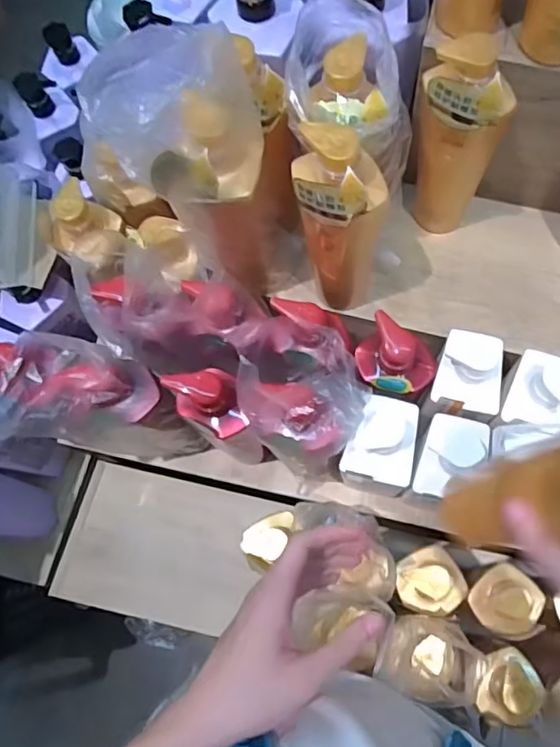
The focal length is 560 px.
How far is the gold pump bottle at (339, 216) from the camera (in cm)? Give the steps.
Edge pixels: (308, 121), (349, 309)
True span: about 18.5 cm
Span in the image = sqrt((349 - 308)^2 + (309 - 121)^2) = 192 px
Distance from the camera = focal length * true span / span in the image = 560 * 18.5 / 192 = 54.0 cm
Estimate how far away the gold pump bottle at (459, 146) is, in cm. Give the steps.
Edge pixels: (464, 34), (456, 228)
True span: about 19.9 cm
Span in the image = sqrt((464 - 456)^2 + (228 - 34)^2) = 194 px
Distance from the camera = focal length * true span / span in the image = 560 * 19.9 / 194 = 57.4 cm
